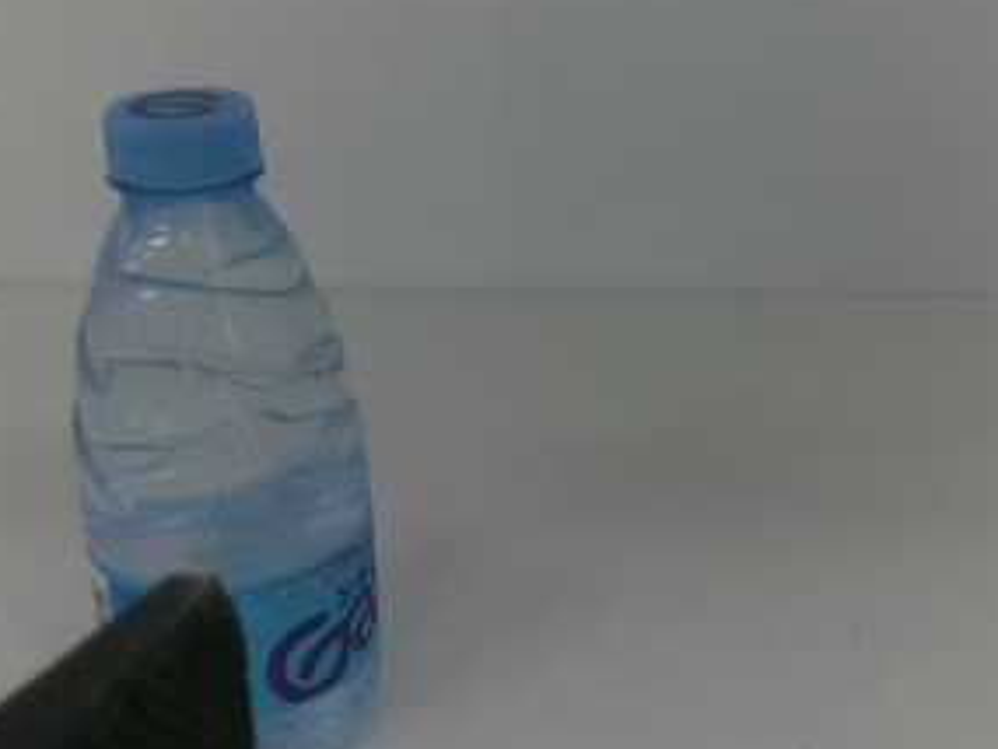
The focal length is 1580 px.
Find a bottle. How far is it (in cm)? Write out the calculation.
Position in the image: (218, 418)
Endpoints: (79, 450), (361, 422)
Apparent size = √((361 − 79)² + (450 − 422)²) = 283 px
Actual size ≈ 6.3 cm
Depth = focal length × actual size / apparent size = 1580 × 6.3 / 283 = 35.2 cm
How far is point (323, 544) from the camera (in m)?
0.36
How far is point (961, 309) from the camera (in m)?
0.64
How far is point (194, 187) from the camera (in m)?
0.33
